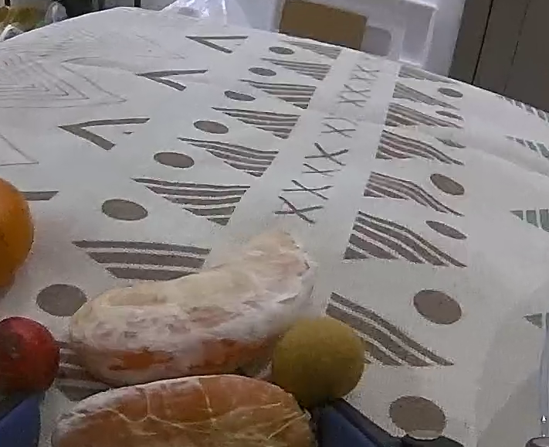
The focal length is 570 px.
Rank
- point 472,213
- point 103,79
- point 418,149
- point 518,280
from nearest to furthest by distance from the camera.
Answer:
point 518,280, point 472,213, point 418,149, point 103,79

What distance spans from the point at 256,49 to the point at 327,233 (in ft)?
0.751

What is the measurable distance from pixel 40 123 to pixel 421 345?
219 millimetres

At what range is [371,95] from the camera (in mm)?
364

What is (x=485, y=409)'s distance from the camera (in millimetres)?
173

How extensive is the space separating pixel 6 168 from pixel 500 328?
0.219 m

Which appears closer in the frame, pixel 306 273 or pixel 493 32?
pixel 306 273

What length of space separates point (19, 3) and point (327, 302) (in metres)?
2.049

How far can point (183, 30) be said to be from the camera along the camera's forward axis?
43.7cm

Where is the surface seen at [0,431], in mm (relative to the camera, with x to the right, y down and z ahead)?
(-55, 42, 102)

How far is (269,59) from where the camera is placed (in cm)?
39.7

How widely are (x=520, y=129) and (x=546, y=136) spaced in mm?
21

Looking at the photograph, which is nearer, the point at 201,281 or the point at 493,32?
the point at 201,281

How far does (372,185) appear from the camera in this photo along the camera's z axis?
0.264 meters

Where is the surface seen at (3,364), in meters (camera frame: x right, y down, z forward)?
(-0.075, 0.039, 0.144)

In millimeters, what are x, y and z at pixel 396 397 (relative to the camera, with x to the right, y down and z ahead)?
(40, 54, 175)

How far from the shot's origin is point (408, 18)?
4.928 feet

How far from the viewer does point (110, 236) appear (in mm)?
209

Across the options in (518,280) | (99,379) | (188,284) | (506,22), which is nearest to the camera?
(99,379)

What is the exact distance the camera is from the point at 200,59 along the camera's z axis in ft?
1.259

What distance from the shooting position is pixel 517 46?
143.8cm

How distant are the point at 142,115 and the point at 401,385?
199 mm

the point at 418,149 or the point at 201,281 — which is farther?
the point at 418,149
